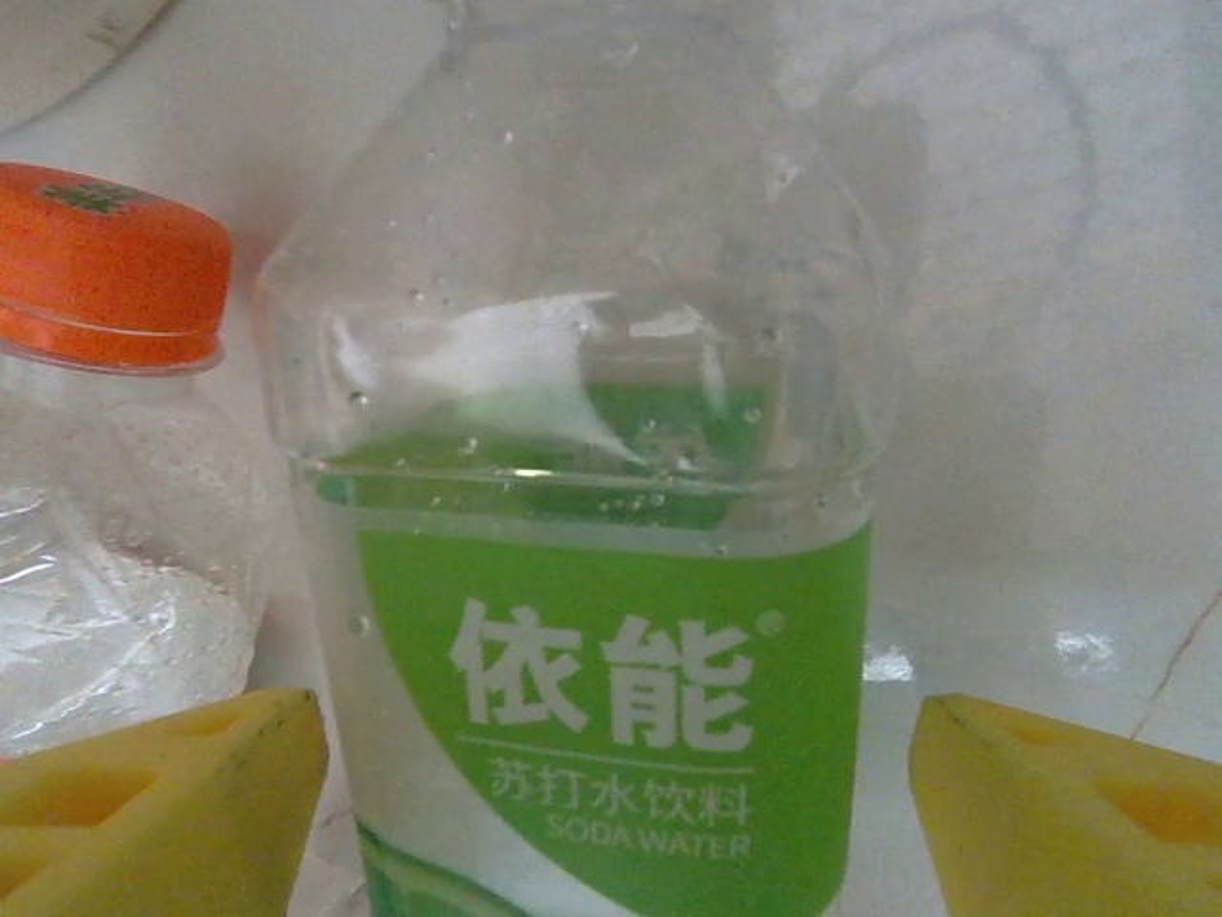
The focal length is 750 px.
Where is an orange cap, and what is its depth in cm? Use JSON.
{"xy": [111, 268], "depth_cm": 8.9}
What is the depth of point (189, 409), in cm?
10.8
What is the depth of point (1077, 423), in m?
0.098
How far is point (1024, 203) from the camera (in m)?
0.092
